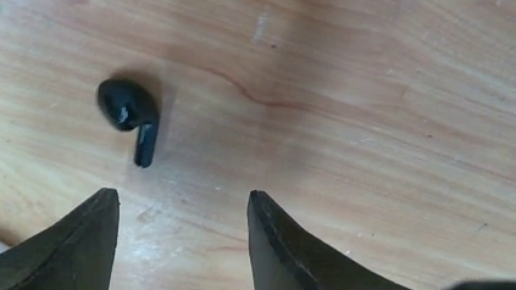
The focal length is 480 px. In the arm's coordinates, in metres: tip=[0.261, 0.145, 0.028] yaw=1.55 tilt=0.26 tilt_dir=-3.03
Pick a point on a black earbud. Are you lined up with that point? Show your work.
Black earbud: pixel (128, 106)
Spot straight below the gripper: (185, 174)
Gap right in the image ≈ -0.015 m
Gap up in the image ≈ 0.031 m
Image right, in the arm's axes = (cos(yaw), sin(yaw)) = (cos(1.55), sin(1.55)) = (0.021, 1.000)
Image up, in the arm's axes = (-sin(yaw), cos(yaw)) = (-1.000, 0.021)
Move = gap right × image right + gap up × image up = -0.015 × (0.021, 1.000) + 0.031 × (-1.000, 0.021) = (-0.031, -0.014) m
Goal = tip + move = (0.261, 0.145) + (-0.031, -0.014) = (0.230, 0.131) m
Distance to move = √((-0.031)² + (-0.014)²) = 0.034 m
Lined up (within 0.02 m)? 0.034 ≥ 0.02, so no
